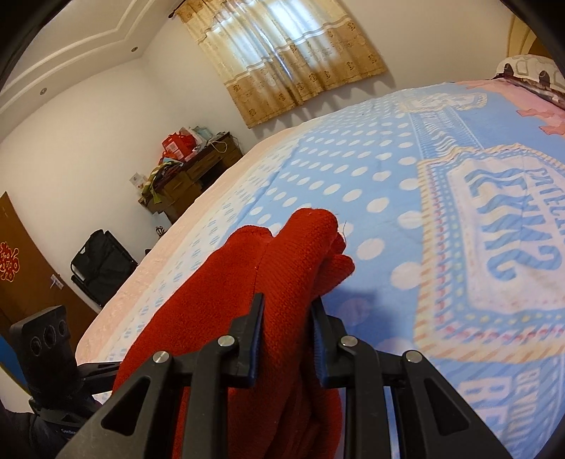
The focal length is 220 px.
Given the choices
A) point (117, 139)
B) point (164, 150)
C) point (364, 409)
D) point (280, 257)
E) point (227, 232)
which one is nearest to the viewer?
point (364, 409)

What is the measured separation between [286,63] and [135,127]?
6.088ft

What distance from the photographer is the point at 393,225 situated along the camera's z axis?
0.22 meters

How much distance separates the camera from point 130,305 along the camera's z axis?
44.0 centimetres

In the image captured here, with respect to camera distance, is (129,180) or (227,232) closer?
(227,232)

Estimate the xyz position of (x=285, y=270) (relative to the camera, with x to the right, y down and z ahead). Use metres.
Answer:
(0.001, 0.013, 0.104)

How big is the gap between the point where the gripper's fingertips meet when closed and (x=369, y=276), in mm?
101

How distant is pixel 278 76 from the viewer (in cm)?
162.0

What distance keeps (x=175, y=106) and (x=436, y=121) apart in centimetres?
311.3

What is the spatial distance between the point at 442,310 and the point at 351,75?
2007mm

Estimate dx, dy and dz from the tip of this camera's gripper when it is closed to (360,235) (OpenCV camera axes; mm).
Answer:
(85, -46, 110)

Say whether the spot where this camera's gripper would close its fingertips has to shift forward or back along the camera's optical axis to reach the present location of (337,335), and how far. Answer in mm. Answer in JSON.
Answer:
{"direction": "back", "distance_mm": 47}

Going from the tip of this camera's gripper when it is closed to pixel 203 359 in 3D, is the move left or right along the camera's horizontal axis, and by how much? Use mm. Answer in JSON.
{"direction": "left", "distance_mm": 30}

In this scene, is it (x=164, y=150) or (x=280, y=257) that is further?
(x=164, y=150)

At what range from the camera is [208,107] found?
2175 mm

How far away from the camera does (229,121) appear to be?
2247mm

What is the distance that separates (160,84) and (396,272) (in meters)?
3.45

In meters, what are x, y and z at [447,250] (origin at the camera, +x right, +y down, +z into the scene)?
(0.152, 0.007, 0.161)

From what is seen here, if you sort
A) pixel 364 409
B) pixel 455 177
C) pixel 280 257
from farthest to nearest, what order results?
pixel 455 177
pixel 280 257
pixel 364 409

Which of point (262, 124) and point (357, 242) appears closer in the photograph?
point (357, 242)

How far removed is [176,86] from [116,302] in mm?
2837

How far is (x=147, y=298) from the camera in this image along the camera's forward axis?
41.4 centimetres

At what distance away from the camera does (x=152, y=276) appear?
49.9 cm

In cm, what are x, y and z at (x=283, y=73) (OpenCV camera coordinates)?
(-0.7, -158.8, 157.4)

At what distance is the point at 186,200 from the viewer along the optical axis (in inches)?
72.50

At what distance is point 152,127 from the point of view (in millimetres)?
2055

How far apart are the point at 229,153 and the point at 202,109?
75.0cm
